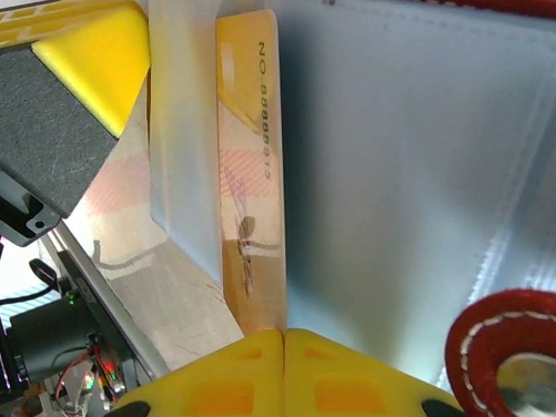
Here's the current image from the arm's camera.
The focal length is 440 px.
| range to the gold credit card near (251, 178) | 0.092 metres |
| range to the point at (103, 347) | 0.368 metres |
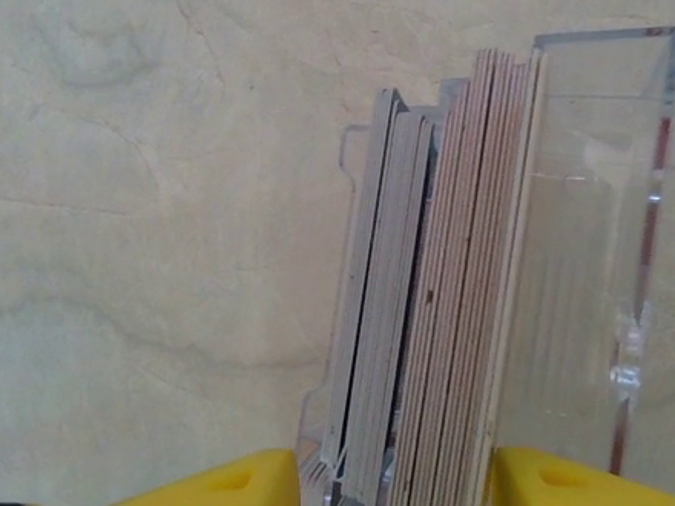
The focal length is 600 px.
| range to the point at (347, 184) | 0.224 metres |
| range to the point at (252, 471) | 0.083 metres |
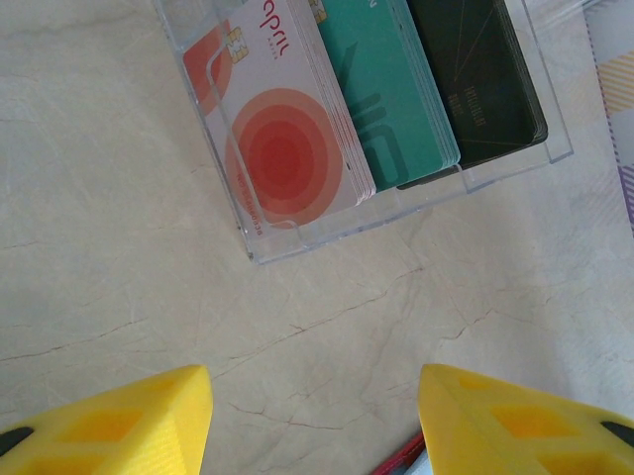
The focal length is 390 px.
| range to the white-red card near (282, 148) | 0.150 metres |
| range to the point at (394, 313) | 0.220 metres |
